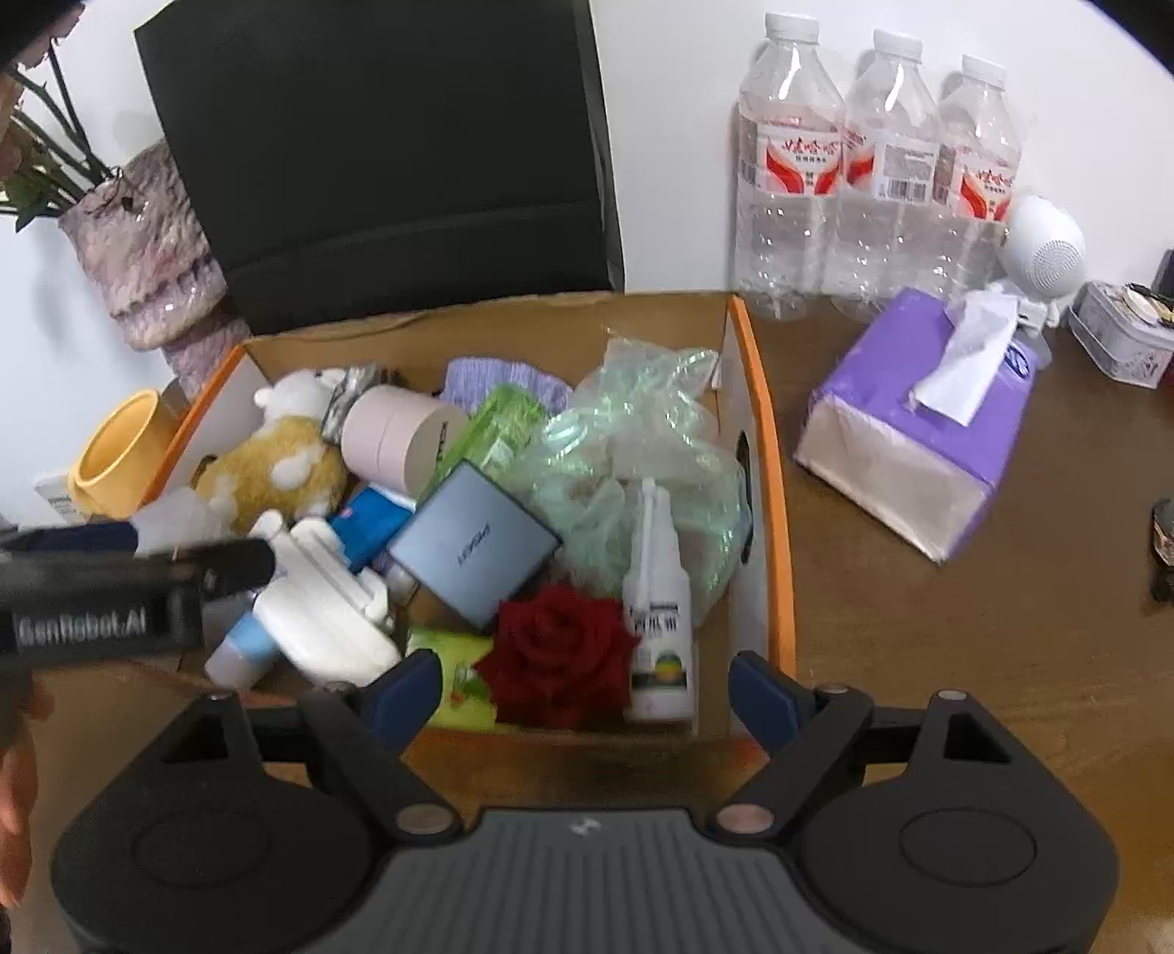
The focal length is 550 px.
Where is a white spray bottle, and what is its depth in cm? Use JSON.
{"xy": [657, 601], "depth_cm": 21.2}
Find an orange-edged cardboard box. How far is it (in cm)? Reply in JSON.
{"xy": [762, 410], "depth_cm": 21.7}
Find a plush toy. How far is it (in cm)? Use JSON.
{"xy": [275, 458], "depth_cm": 26.1}
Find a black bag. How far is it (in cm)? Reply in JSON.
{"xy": [382, 154], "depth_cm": 22.0}
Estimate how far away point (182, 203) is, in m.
0.256
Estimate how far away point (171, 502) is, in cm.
21.5
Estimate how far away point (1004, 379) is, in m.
0.216
